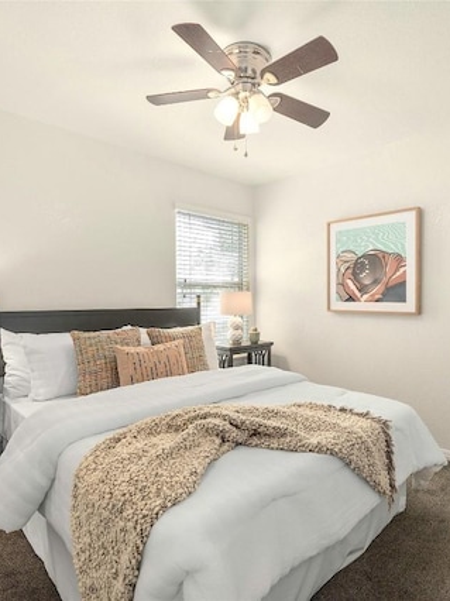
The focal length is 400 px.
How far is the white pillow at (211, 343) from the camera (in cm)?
330.1
